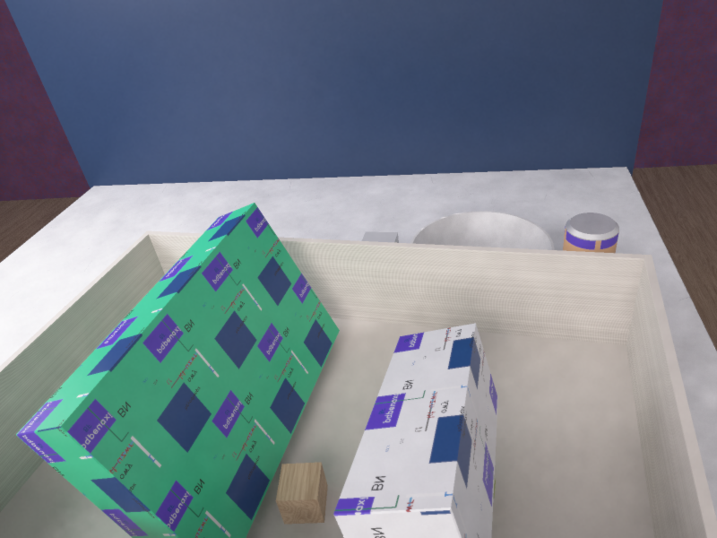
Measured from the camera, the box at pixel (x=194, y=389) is 17.6 inches away.
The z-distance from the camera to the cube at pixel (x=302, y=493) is 18.3 inches.
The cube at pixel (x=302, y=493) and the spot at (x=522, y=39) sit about 29.3 inches from each other.
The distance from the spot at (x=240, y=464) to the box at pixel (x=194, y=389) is 3.2 inches.
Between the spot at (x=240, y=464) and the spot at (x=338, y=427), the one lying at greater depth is the spot at (x=338, y=427).
